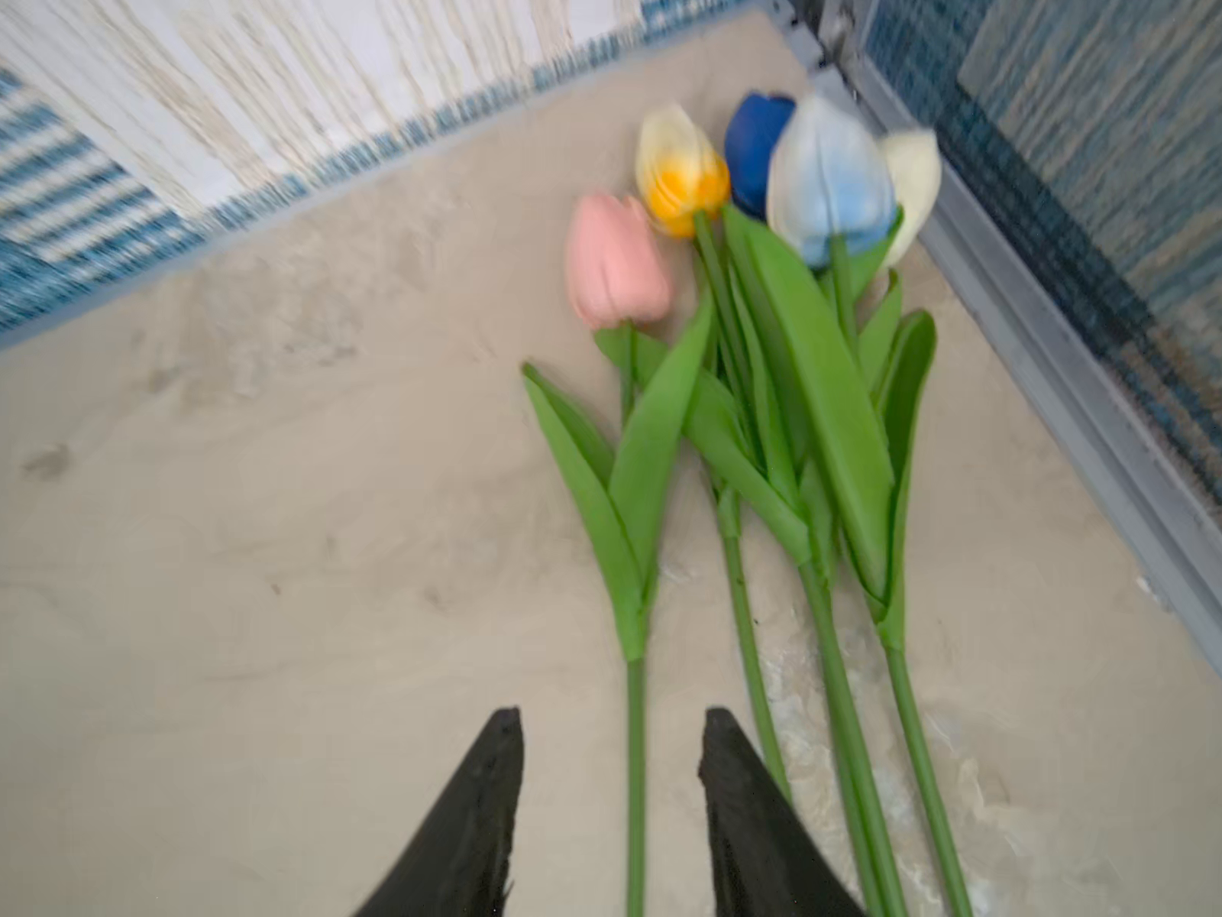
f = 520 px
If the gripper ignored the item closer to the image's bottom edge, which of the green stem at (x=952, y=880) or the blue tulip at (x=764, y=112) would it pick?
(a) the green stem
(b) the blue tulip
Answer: (b)
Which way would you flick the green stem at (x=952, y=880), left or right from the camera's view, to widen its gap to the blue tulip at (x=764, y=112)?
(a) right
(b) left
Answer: (a)
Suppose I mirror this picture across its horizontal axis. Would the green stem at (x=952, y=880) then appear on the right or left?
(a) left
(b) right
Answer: (b)
